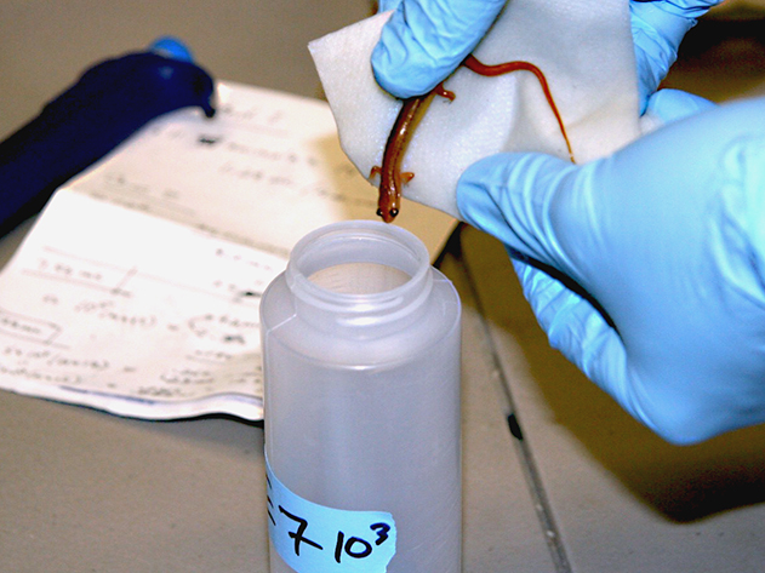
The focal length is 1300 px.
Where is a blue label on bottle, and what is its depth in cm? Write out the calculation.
Pixel: (327, 534)
Edges: (267, 513), (390, 557)
Span in pixels = √((390 − 267)² + (557 − 513)²) = 131 px
Physical span ≈ 3.7 cm
Depth = focal length × physical span / span in pixels = 1300 × 3.7 / 131 = 36.7 cm
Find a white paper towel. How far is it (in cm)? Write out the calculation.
Pixel: (503, 101)
Edges: (338, 127), (632, 55)
Span in pixels = √((632 − 338)² + (127 − 55)²) = 303 px
Physical span ≈ 10.3 cm
Depth = focal length × physical span / span in pixels = 1300 × 10.3 / 303 = 44.2 cm
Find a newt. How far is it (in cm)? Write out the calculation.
Pixel: (418, 113)
Edges: (372, 176), (532, 64)
Span in pixels = √((532 − 372)² + (176 − 64)²) = 195 px
Physical span ≈ 6.6 cm
Depth = focal length × physical span / span in pixels = 1300 × 6.6 / 195 = 44.0 cm
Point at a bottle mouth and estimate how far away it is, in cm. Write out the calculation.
Pixel: (360, 270)
Edges: (286, 268), (429, 274)
Span in pixels = √((429 − 286)² + (274 − 268)²) = 143 px
Physical span ≈ 4.1 cm
Depth = focal length × physical span / span in pixels = 1300 × 4.1 / 143 = 37.3 cm
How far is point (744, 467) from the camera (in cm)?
44.6
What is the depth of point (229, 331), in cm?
49.5
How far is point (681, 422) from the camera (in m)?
0.391
